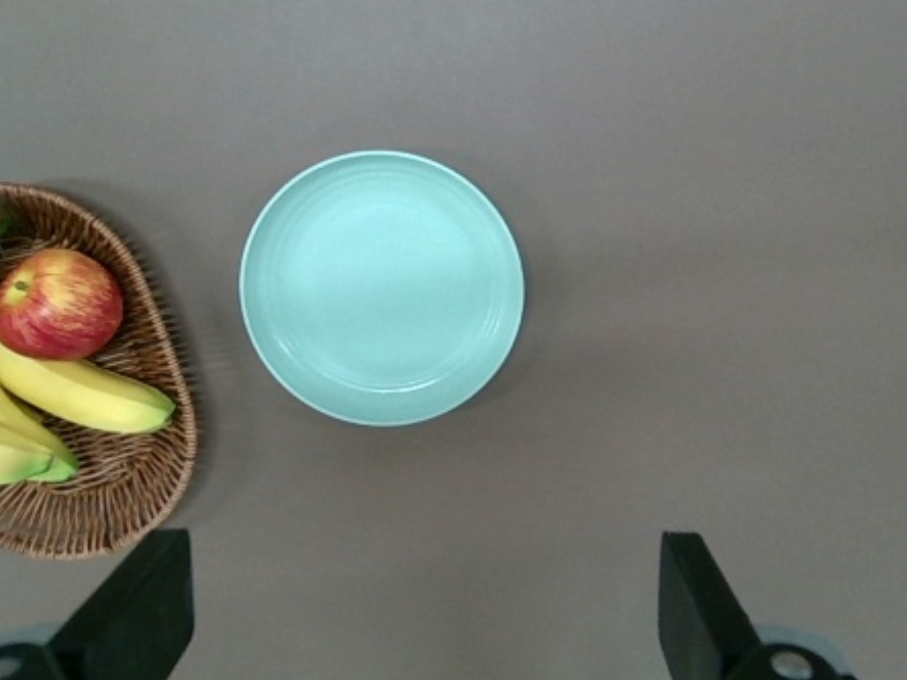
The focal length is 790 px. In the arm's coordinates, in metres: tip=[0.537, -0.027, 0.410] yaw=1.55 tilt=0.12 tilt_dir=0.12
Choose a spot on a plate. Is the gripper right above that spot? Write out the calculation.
Plate: at (383, 286)
Where the gripper would land: (454, 220)
Error right in the picture ≈ -0.052 m
Error up in the picture ≈ -0.047 m
Picture right, in the arm's axes = (cos(yaw), sin(yaw)) = (cos(1.55), sin(1.55)) = (0.021, 1.000)
Picture up, in the arm's axes = (-sin(yaw), cos(yaw)) = (-1.000, 0.021)
Move = error right × picture right + error up × picture up = -0.052 × (0.021, 1.000) + (-0.047) × (-1.000, 0.021) = (0.046, -0.053) m
Target = tip + move = (0.537, -0.027) + (0.046, -0.053) = (0.583, -0.080) m
Length of the move = √(0.046² + (-0.053)²) = 0.070 m
Lined up (within 0.02 m)? 0.070 ≥ 0.02, so no
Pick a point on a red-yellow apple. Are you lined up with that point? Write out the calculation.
Red-yellow apple: at (56, 311)
Where the gripper would land: (454, 220)
Error right in the picture ≈ -0.253 m
Error up in the picture ≈ -0.041 m
Picture right, in the arm's axes = (cos(yaw), sin(yaw)) = (cos(1.55), sin(1.55)) = (0.021, 1.000)
Picture up, in the arm's axes = (-sin(yaw), cos(yaw)) = (-1.000, 0.021)
Move = error right × picture right + error up × picture up = -0.253 × (0.021, 1.000) + (-0.041) × (-1.000, 0.021) = (0.036, -0.254) m
Target = tip + move = (0.537, -0.027) + (0.036, -0.254) = (0.573, -0.281) m
Length of the move = √(0.036² + (-0.254)²) = 0.257 m
Lined up (within 0.02 m)? 0.257 ≥ 0.02, so no
